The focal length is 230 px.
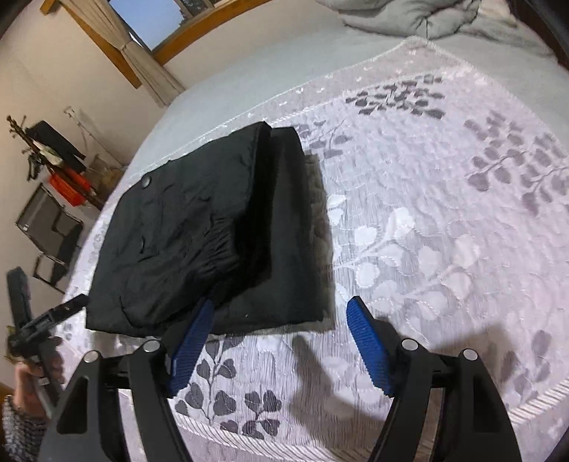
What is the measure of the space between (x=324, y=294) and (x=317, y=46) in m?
0.93

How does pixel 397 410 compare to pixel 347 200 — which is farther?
pixel 347 200

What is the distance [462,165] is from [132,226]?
38.6 cm

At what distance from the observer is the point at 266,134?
0.20 metres

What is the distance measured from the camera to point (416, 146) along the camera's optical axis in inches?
8.47

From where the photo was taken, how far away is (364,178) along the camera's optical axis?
0.733 ft

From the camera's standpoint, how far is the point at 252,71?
79.9 cm

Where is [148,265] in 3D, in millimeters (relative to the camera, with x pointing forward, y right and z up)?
(197, -135, -33)

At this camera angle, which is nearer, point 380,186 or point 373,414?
point 373,414

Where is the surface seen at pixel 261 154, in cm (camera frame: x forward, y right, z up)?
(18.7, -1.9, 6.5)

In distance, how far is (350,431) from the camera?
0.11m

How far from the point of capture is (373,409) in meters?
0.11

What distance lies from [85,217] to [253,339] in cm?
251.9

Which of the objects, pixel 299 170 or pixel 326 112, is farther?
pixel 326 112

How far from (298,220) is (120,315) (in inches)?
7.88

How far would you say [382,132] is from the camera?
256 mm

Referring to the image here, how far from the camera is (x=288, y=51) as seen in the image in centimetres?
80.0

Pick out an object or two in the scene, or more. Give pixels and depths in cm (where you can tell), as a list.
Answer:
- chair (52, 231)
- folded pants (204, 231): 17.9 cm
